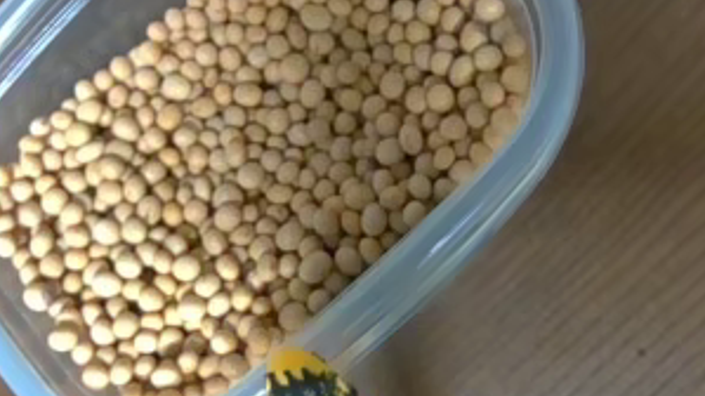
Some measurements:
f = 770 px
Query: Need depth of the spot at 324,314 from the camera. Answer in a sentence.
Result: Seen from the camera, the spot at 324,314 lies at a depth of 0.167 m.
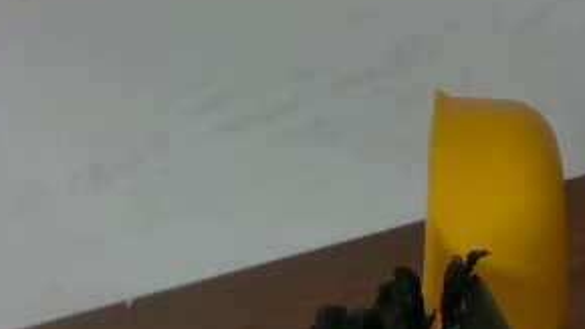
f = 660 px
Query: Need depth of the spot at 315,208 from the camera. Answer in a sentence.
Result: Seen from the camera, the spot at 315,208 lies at a depth of 0.531 m.
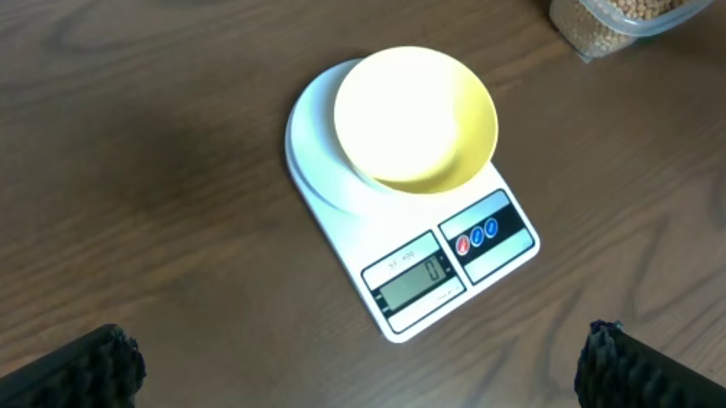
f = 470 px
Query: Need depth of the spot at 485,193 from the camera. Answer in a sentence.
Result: Seen from the camera, the spot at 485,193 lies at a depth of 0.390 m.
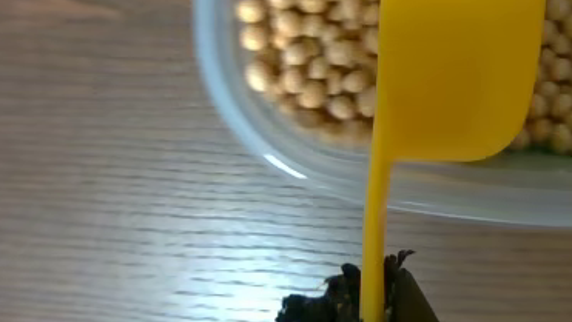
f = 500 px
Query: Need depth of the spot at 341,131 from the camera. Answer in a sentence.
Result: Seen from the camera, the spot at 341,131 lies at a depth of 0.128 m.
